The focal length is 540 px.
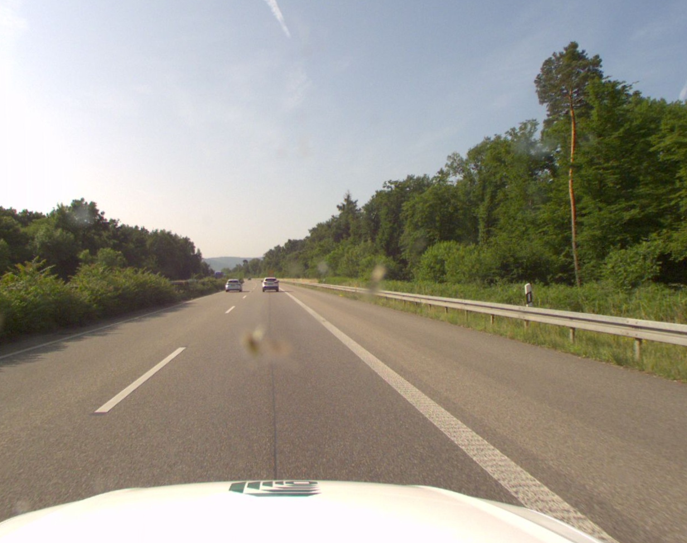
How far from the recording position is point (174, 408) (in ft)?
20.1

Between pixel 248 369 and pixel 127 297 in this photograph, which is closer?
pixel 248 369

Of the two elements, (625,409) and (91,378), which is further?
(91,378)

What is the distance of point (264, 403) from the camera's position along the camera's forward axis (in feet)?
21.3

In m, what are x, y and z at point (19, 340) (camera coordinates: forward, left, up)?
(12.77, 8.33, -1.74)

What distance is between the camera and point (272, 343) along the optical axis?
12515 mm

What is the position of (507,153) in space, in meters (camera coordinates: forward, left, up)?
(57.06, -15.78, 11.63)

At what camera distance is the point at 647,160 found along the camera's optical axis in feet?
139

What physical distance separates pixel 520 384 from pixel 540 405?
1.21 m

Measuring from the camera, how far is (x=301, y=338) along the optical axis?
44.7 feet

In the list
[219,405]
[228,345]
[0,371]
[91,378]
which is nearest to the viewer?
[219,405]

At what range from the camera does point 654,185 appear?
50.1 meters

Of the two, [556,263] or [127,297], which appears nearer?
[127,297]

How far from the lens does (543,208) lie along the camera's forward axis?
52.4 metres

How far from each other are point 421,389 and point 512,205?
51.3 meters

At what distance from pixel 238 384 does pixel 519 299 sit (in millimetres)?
11403

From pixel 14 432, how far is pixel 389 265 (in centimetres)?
7476

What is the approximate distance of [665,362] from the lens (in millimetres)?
8915

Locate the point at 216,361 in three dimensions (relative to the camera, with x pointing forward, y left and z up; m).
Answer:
(9.69, 2.38, -1.64)

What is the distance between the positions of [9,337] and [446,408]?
37.2 ft

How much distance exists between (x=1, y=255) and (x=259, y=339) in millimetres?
62740

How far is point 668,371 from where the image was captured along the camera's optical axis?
8622 mm

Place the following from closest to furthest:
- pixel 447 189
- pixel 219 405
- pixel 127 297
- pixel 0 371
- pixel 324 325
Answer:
pixel 219 405, pixel 0 371, pixel 324 325, pixel 127 297, pixel 447 189
